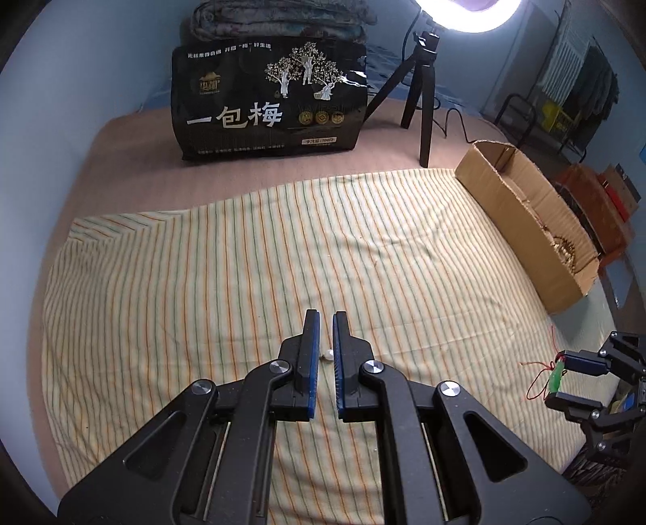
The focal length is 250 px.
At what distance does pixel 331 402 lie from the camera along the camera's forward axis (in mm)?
157

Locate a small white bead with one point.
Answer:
[328,355]

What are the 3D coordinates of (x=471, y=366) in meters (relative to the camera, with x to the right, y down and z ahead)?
(0.133, 0.100, 0.179)

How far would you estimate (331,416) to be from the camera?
0.151 metres

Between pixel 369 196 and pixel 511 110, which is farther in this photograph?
pixel 511 110

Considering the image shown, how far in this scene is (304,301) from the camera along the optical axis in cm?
19.6

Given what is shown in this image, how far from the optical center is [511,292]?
226 mm

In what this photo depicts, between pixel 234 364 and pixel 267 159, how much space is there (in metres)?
0.235

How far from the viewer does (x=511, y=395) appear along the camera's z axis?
0.163 m

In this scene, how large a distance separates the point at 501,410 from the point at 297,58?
42.7 cm

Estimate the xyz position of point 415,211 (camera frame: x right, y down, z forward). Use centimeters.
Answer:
(10.5, -5.0, 26.8)

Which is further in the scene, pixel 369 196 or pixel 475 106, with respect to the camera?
pixel 475 106

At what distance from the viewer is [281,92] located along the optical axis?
0.239m

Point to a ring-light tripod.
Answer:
(424, 105)

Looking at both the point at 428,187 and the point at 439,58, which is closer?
the point at 428,187

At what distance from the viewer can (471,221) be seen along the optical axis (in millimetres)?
276

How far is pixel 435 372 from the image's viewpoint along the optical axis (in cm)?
17.5

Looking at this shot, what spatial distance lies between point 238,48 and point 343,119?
0.158 meters

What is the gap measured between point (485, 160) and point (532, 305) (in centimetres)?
19.2

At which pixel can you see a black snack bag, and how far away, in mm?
(270, 101), 241 mm
